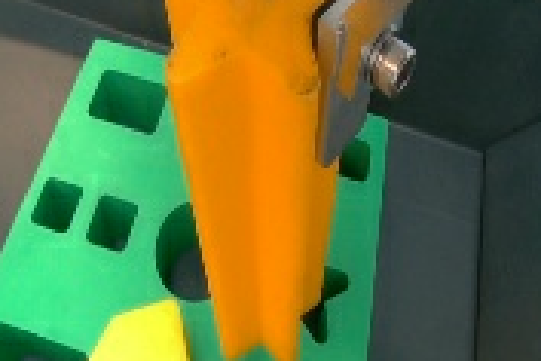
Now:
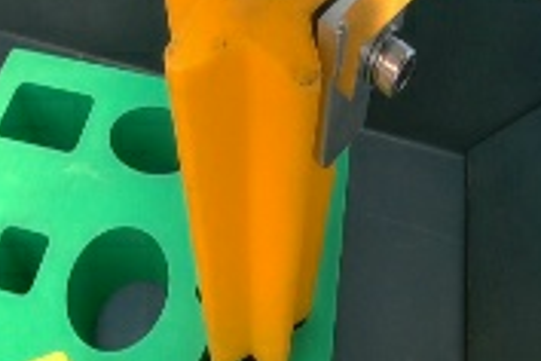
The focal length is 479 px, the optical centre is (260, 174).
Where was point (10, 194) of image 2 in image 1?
[104, 167]
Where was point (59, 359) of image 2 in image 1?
[171, 305]
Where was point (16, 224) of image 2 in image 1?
[110, 193]
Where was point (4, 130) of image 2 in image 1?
[94, 111]
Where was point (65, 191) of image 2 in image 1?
[149, 167]
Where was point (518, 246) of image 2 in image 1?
[525, 236]
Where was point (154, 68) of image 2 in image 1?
hidden
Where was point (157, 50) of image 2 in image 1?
hidden
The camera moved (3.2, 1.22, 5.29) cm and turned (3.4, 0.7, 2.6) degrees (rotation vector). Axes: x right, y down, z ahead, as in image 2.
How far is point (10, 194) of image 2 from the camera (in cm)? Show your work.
In image 1: (104, 167)
Lens distortion: small
Without the rotation = (104, 167) rotated by (-3.4, -0.7, -2.6) degrees = (98, 203)
Parallax in x = 98 - 10 = 88 px
Pixels from centre = 98 - 260 = -162 px
Depth = (focal length * move right - pixels from centre * move ahead) / parallax = (479 * 3.2 - (-162) * 5.29) / 88 = (1532.8 - (-856.98)) / 88 = 2389.78 / 88 = 27.2 cm
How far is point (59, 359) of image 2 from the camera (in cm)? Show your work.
In image 1: (171, 305)
Lens distortion: small, but non-square pixels can throw off triangulation
Depth by eye ~ 17.9 cm
